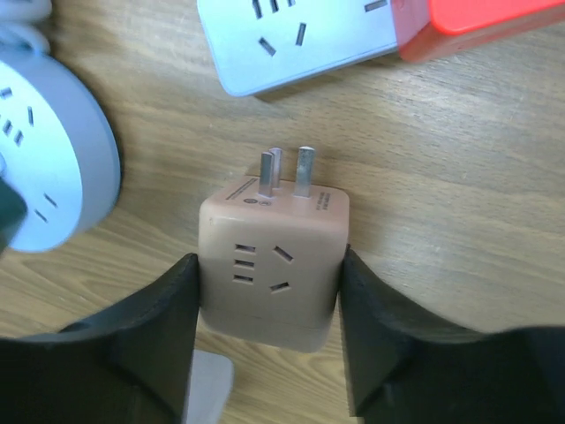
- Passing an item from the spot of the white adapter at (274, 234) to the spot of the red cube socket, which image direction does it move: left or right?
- Right
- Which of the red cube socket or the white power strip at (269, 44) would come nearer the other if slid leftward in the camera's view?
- The red cube socket
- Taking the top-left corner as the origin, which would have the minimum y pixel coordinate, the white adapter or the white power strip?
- The white power strip
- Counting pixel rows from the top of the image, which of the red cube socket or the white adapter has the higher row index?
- The white adapter
